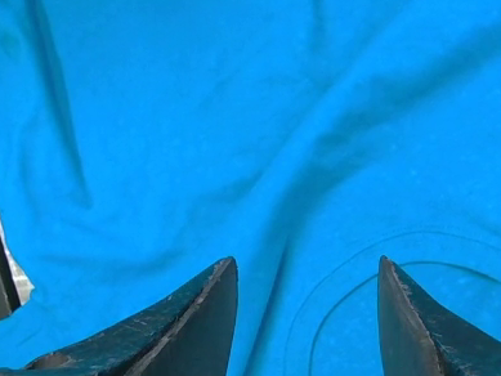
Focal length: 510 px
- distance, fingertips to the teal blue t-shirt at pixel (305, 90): 0.19 m
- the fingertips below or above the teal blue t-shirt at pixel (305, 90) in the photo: below
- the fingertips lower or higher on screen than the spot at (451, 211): lower
